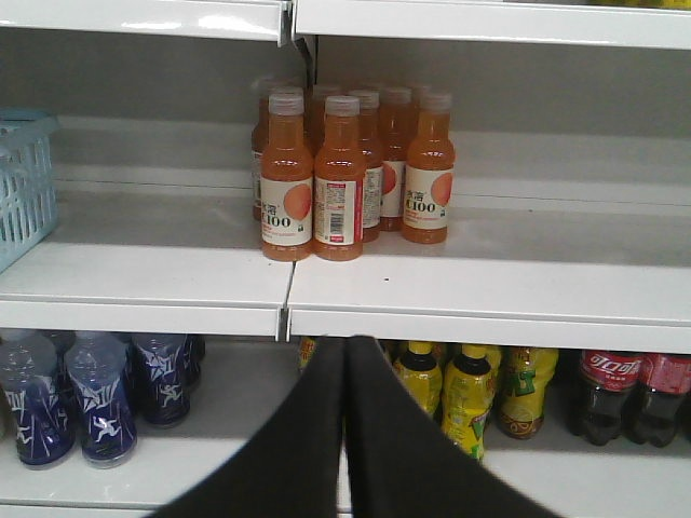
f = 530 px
Looking at this photo, would you say the point at (466, 488) is nearer to the camera than the point at (272, 258)? (Y/N) -> Y
Please tell me the depth of the point at (555, 189) as seen from the camera. I need it in inches. Leave out the unit. -> 34.1
Can you tell if the point at (66, 369) is closer to the camera than the point at (390, 18)? (Y/N) -> N
What's the distance from my viewpoint to the point at (625, 437)? I need it in inches. Leave out the unit. -> 32.1
What's the spatial distance between the point at (466, 488) and the point at (104, 77)? I need it in inches. Leave out the unit. -> 34.5
Estimate the distance from the camera to the point at (104, 77). I need it in inches. Leave out the unit. -> 31.8
